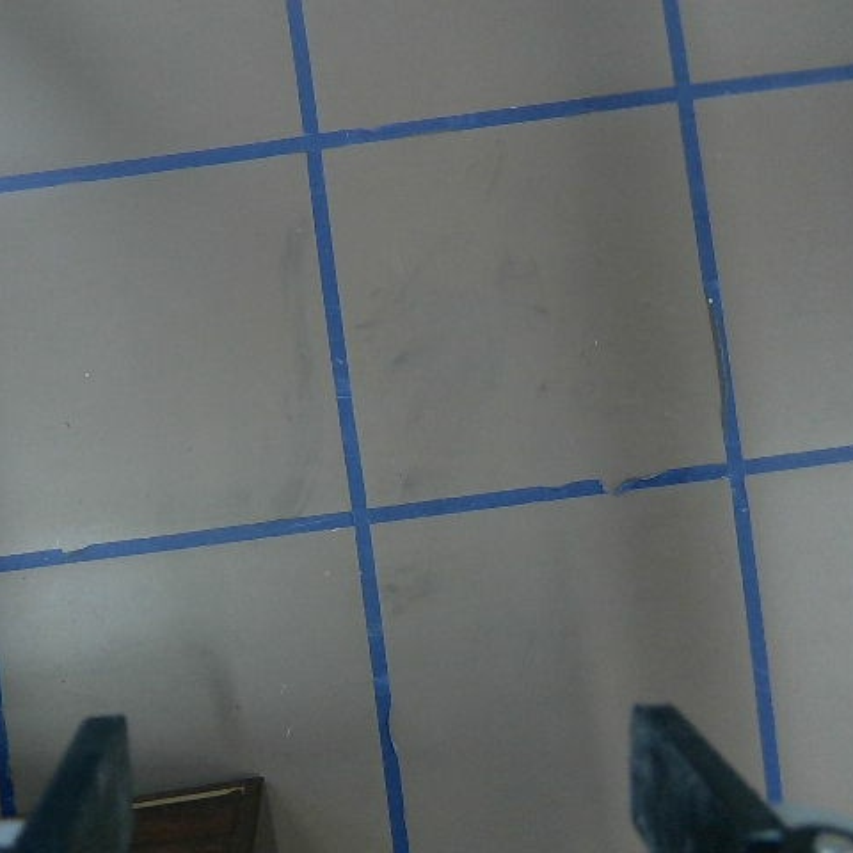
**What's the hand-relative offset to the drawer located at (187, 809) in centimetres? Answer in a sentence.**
Move the gripper 9.0 centimeters to the left, 20.6 centimeters down and 31.6 centimeters forward.

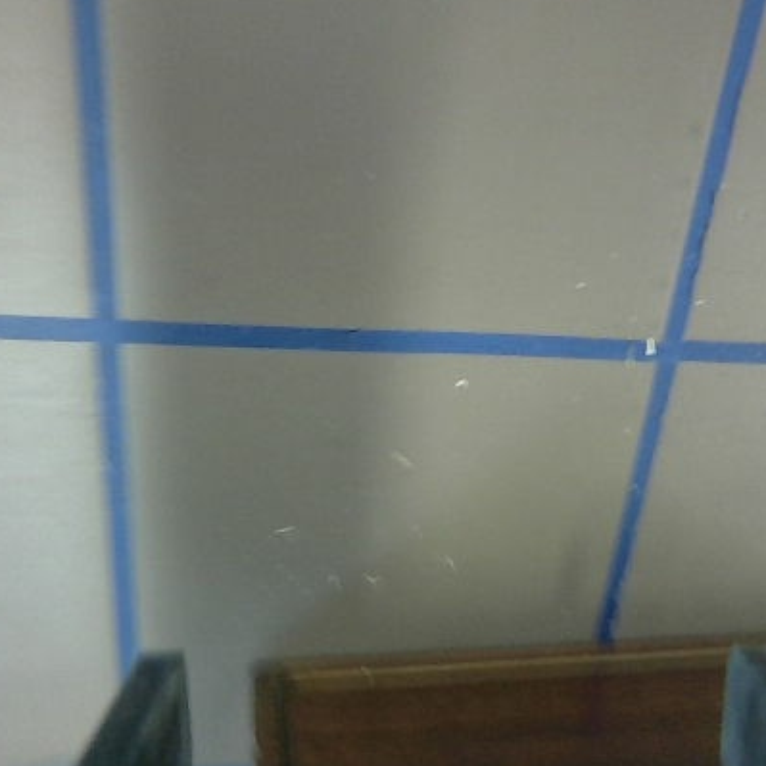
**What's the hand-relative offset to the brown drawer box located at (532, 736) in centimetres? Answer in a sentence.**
Move the gripper 4.7 centimeters to the right, 14.0 centimeters down and 22.1 centimeters forward.

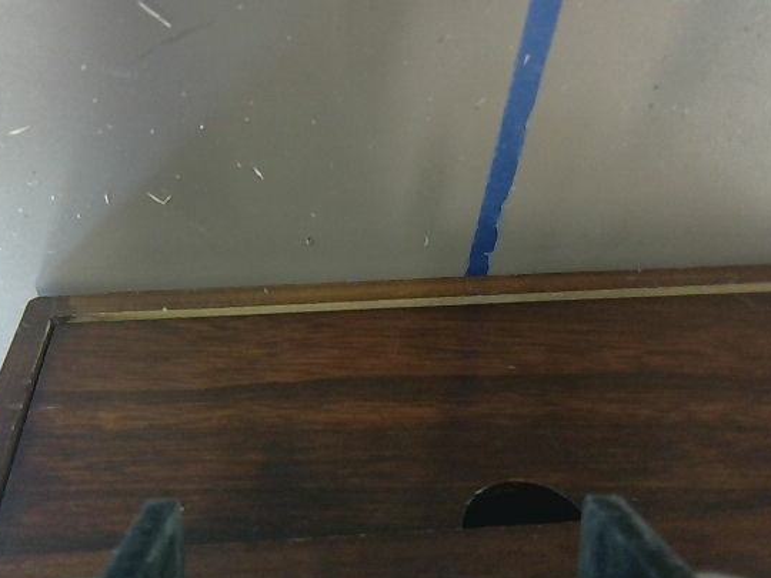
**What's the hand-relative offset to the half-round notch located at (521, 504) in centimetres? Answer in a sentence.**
Move the gripper 4.6 centimeters to the right, 2.1 centimeters down and 4.5 centimeters forward.

